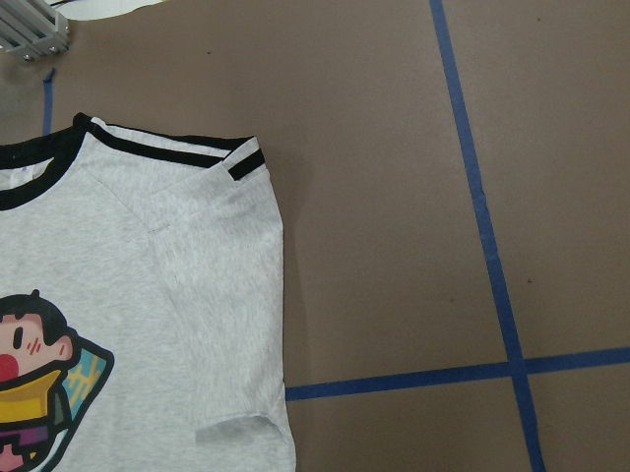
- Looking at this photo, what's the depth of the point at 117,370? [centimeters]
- About 38.0 centimeters.
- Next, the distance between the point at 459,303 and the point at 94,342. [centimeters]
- About 30.5 centimeters apart.
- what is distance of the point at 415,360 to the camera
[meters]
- Around 0.329 meters.
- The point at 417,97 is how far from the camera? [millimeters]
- It's 380 millimeters away.
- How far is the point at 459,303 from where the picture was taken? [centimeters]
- Roughly 33.2 centimeters from the viewpoint.
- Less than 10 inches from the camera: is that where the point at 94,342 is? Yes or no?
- no
